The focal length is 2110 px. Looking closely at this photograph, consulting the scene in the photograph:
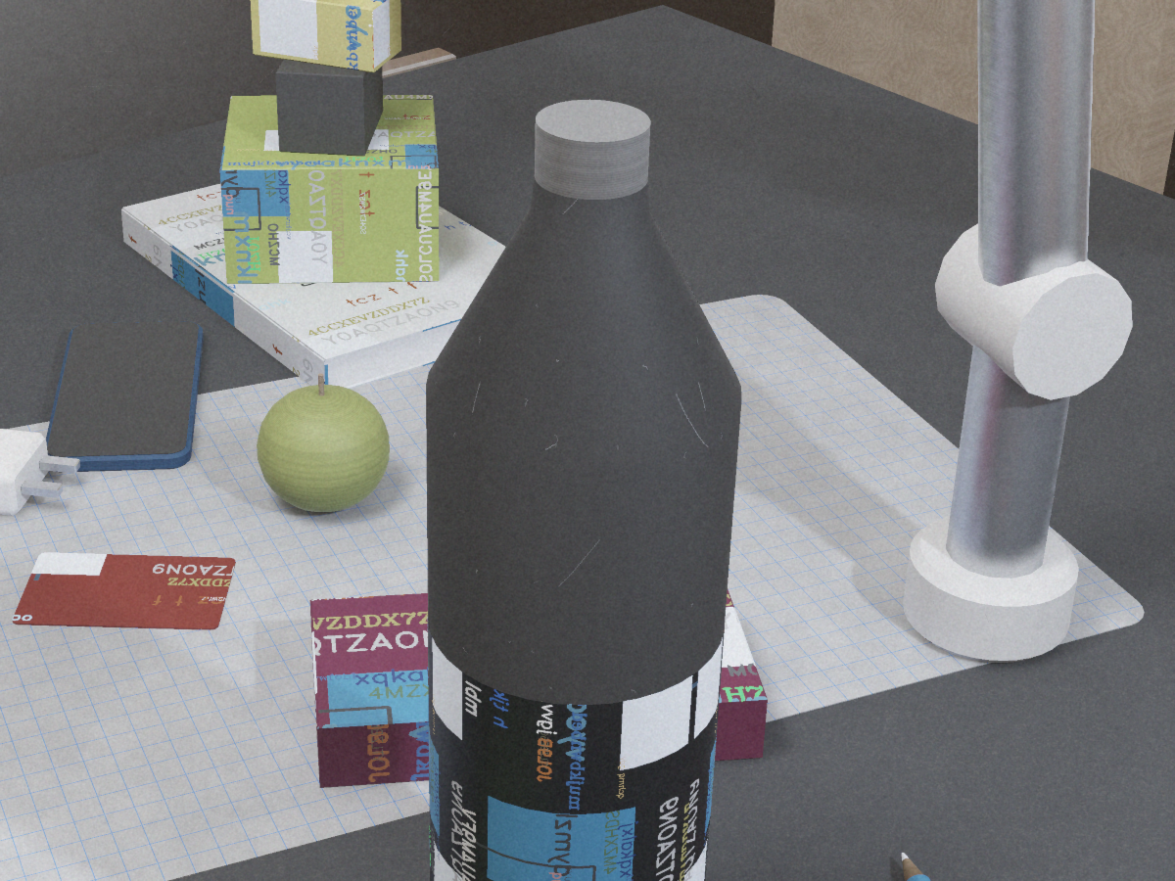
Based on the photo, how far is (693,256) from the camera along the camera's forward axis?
1.214m

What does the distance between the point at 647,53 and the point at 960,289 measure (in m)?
0.723

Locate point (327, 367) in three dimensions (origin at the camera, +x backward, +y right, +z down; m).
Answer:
(-1.050, -0.129, -0.036)

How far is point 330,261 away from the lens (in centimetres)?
111.4

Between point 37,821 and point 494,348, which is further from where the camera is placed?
point 37,821

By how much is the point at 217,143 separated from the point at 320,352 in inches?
13.29

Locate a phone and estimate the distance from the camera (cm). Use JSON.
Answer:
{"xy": [127, 395], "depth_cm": 103.5}

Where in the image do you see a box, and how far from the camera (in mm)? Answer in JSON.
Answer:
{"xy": [327, 108], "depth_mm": 1090}

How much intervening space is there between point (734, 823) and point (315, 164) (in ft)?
1.513

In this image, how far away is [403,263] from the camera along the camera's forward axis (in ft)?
3.671

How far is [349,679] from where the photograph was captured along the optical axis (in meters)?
0.805

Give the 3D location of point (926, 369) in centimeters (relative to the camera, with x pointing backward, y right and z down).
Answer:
(-110.3, 17.7, -3.7)

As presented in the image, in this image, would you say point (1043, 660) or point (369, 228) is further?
point (369, 228)

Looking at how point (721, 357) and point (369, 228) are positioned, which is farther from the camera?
point (369, 228)

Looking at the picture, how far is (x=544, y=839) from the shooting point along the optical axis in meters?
0.615

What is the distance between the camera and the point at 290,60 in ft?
3.598

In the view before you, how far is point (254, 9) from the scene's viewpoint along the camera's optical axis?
1.088m

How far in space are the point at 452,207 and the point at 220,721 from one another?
0.508 meters

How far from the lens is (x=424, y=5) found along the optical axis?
3945 mm
